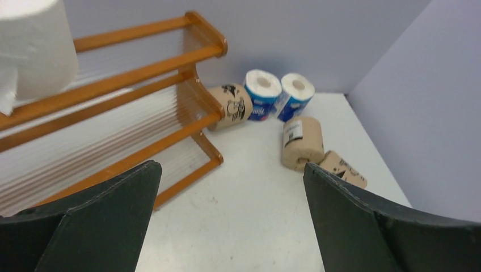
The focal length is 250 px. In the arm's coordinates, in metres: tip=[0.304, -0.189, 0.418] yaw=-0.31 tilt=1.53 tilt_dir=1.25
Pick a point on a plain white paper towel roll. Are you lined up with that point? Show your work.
Plain white paper towel roll: pixel (37, 48)
Where the gripper would land, going straight down: (174, 271)
Offset right in the image ≈ -0.180 m
Offset up in the image ≈ 0.129 m
Image right, in the arm's axes = (cos(yaw), sin(yaw)) = (cos(-0.31), sin(-0.31)) = (0.952, -0.305)
Image up, in the arm's axes = (-sin(yaw), cos(yaw)) = (0.305, 0.952)
Move = offset right × image right + offset up × image up = -0.180 × (0.952, -0.305) + 0.129 × (0.305, 0.952) = (-0.132, 0.178) m
New position = tip + move = (0.304, -0.189) + (-0.132, 0.178) = (0.172, -0.011) m
Length of the move = √((-0.132)² + 0.178²) = 0.222 m
Lined up (within 0.02 m)? 0.222 ≥ 0.02, so no
